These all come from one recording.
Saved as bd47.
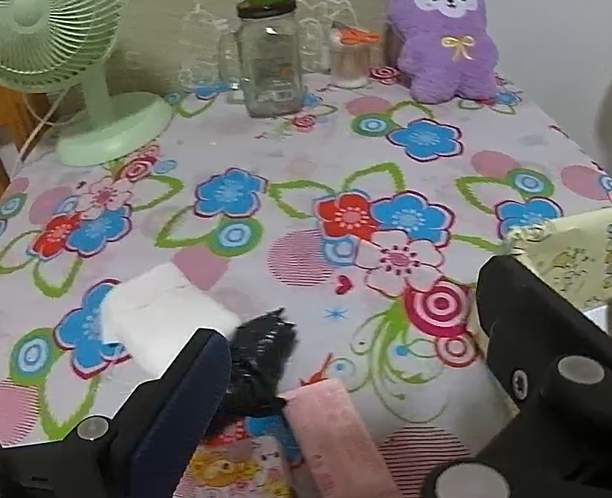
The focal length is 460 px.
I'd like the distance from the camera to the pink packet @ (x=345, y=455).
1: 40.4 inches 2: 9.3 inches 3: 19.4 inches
2
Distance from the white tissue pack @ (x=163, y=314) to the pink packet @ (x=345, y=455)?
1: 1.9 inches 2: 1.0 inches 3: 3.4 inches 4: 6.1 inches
4
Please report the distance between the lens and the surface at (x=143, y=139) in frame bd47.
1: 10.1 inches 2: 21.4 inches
2
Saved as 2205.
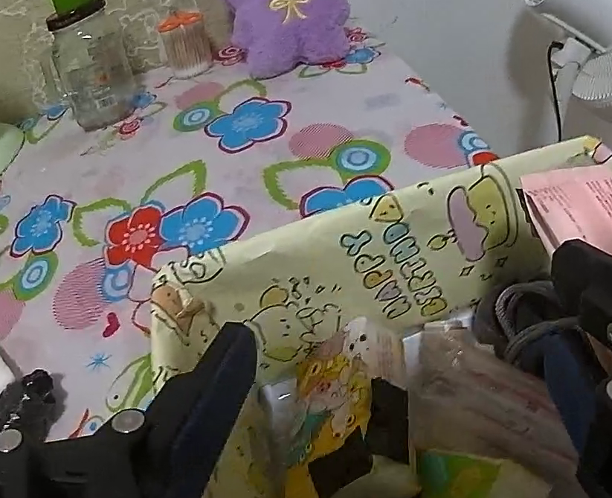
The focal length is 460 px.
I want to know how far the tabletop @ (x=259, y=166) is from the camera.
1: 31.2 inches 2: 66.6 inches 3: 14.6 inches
3
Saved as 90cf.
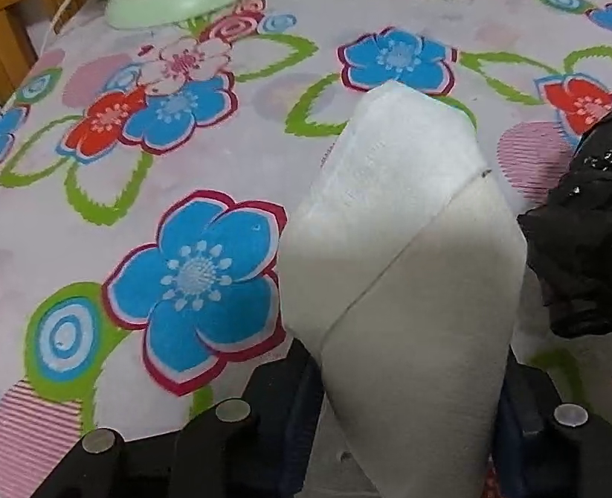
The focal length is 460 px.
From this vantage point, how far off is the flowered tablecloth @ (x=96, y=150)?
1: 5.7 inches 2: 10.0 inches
2
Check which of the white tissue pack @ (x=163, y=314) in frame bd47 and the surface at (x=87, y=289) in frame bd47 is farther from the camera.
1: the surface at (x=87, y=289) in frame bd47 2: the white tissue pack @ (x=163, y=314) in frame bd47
1
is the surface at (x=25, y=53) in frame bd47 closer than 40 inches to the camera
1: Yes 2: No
1
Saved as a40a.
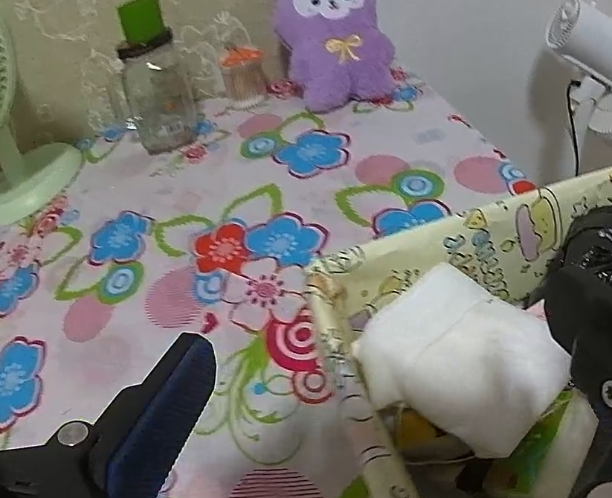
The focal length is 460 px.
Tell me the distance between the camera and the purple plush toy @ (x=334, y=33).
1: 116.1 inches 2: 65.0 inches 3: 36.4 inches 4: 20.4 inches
4
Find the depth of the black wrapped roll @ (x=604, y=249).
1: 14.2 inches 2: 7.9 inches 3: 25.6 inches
2
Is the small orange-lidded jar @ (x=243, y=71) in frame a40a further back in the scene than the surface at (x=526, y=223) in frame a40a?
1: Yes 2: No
1
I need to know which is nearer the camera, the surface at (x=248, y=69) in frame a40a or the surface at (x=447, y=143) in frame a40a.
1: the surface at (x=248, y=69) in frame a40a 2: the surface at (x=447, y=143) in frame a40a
2
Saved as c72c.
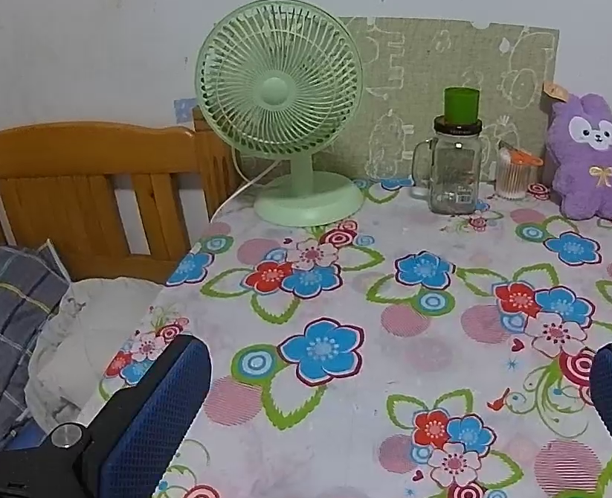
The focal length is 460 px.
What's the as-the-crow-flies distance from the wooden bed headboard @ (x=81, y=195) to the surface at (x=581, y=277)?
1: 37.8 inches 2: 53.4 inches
1
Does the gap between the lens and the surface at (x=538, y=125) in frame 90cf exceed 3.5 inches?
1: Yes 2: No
1
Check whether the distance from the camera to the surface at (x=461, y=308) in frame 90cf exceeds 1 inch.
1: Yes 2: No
1
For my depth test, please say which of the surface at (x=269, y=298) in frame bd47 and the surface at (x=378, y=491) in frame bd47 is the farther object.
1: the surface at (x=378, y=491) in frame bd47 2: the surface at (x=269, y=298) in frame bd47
2
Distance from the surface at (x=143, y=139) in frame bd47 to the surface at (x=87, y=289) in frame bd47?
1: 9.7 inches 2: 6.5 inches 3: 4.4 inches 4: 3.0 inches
1
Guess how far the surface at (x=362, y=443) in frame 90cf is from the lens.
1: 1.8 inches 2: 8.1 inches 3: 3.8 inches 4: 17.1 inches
3
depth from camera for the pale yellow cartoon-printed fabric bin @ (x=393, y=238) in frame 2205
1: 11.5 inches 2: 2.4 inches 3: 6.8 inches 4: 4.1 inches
3
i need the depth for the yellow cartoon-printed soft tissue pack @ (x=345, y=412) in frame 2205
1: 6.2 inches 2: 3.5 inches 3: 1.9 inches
1
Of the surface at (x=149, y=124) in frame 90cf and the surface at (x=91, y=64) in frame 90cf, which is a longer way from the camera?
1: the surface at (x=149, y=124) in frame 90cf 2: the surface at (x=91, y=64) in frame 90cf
2
